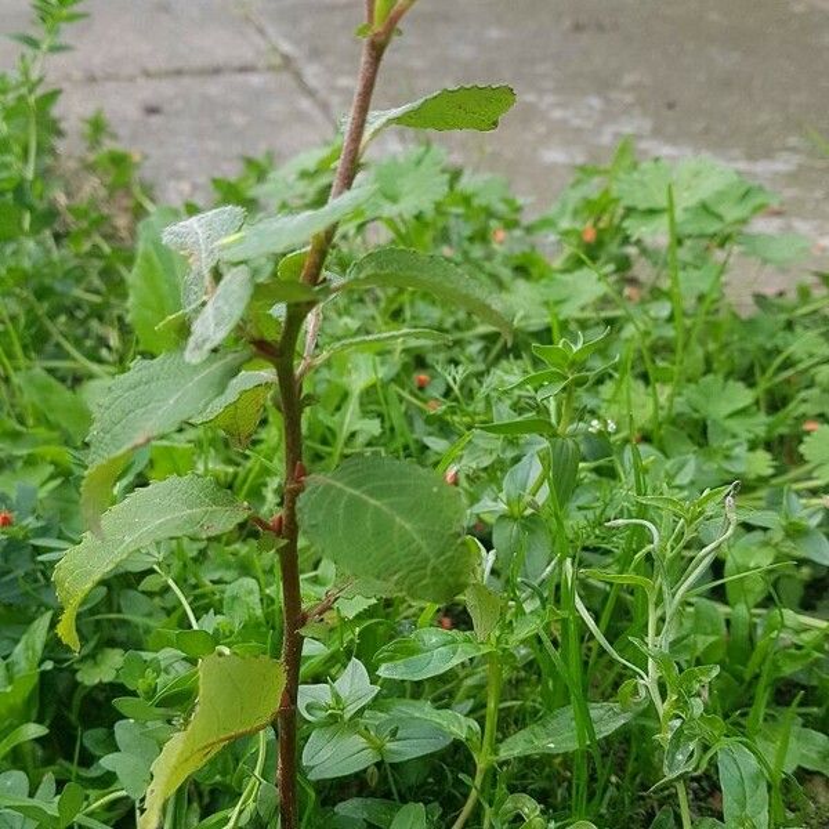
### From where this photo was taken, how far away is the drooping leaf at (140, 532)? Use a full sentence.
From the viewpoint of this photo, the drooping leaf at (140, 532) is 19.1 inches away.

